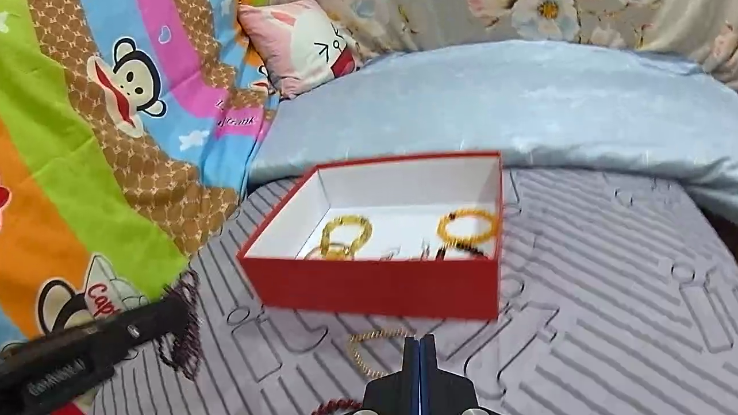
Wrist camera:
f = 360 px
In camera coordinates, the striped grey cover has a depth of 244 mm.
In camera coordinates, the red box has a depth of 274 mm.
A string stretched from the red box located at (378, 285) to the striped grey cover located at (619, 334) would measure 195 mm.
